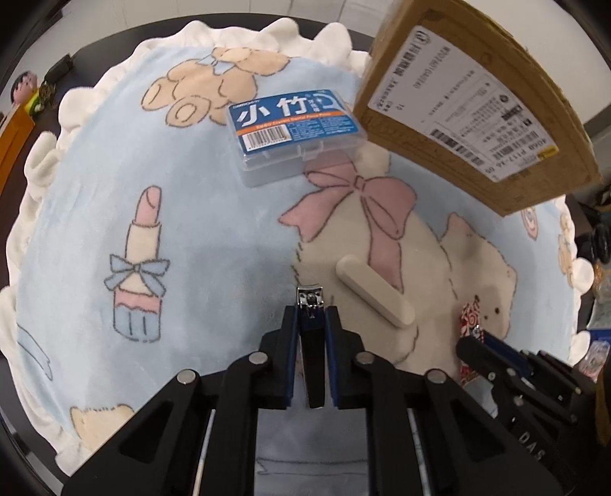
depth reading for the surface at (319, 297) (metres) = 0.117
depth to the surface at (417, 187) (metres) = 0.157
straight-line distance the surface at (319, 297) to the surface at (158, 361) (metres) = 0.100
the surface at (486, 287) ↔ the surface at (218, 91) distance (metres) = 0.267
